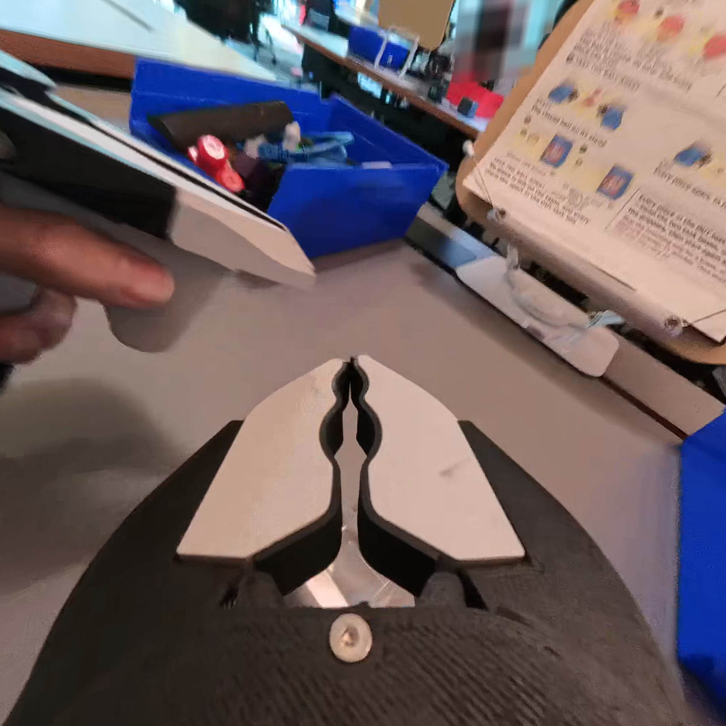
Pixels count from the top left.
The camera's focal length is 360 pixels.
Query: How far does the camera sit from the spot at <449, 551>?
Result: The camera is 63 mm from the spot at <449, 551>.
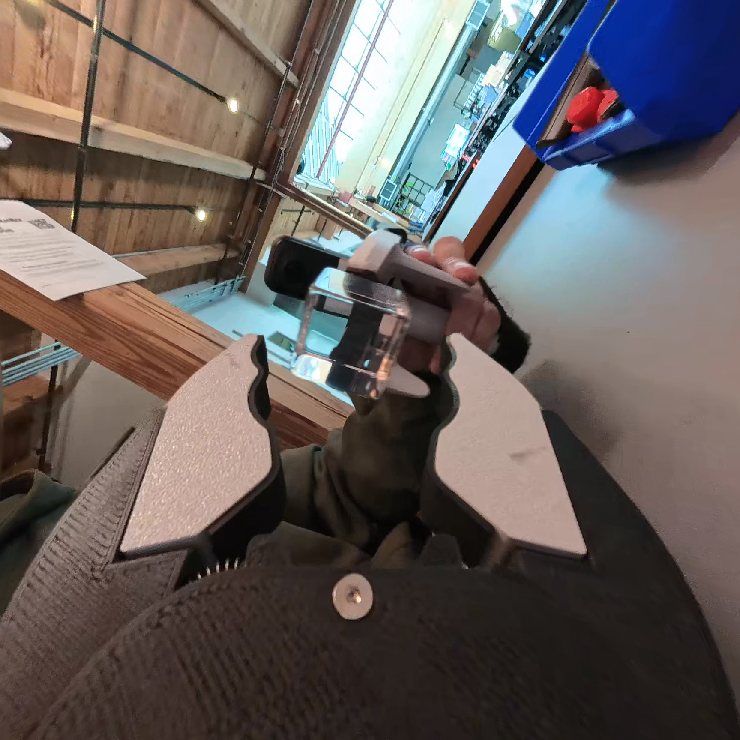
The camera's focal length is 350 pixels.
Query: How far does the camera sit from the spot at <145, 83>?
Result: The camera is 2714 mm from the spot at <145, 83>.
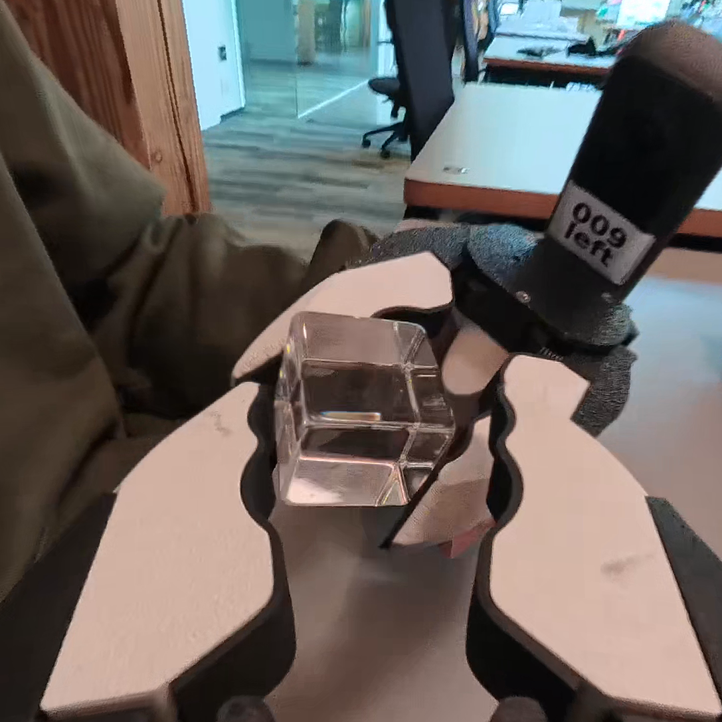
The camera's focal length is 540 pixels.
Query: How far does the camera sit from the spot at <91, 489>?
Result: The camera is 264 mm from the spot at <91, 489>.
